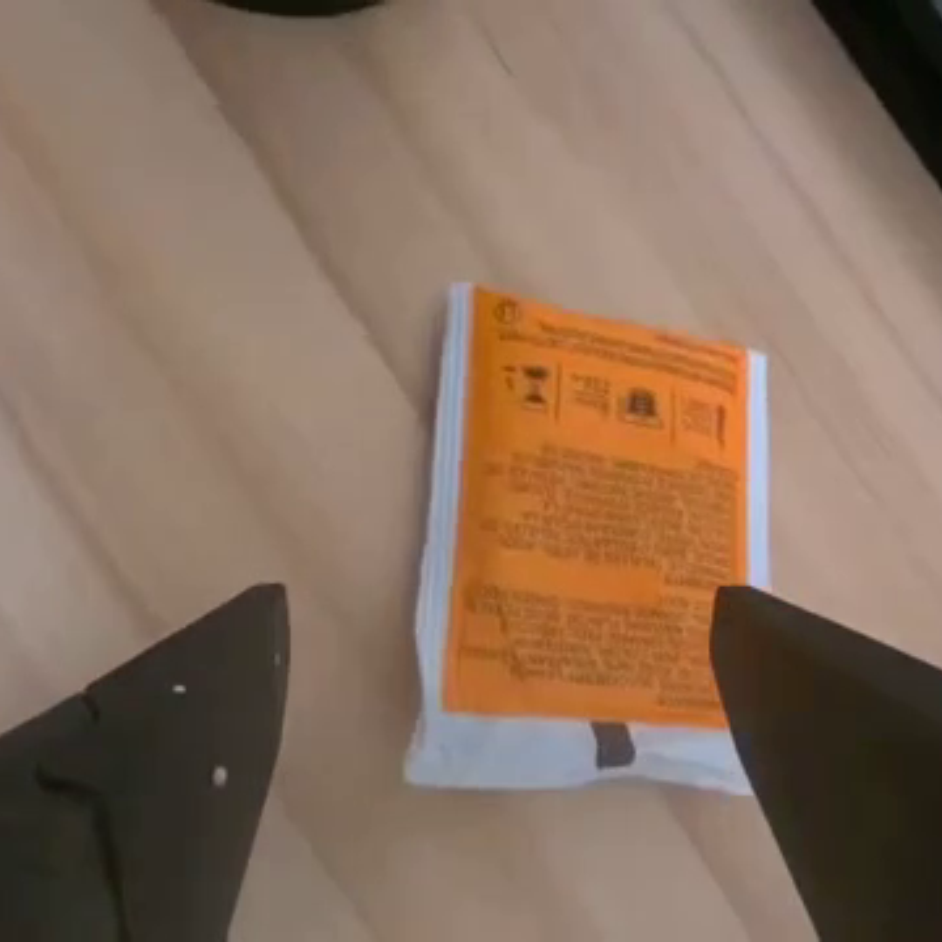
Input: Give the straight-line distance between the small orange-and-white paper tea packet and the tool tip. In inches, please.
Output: 1.5
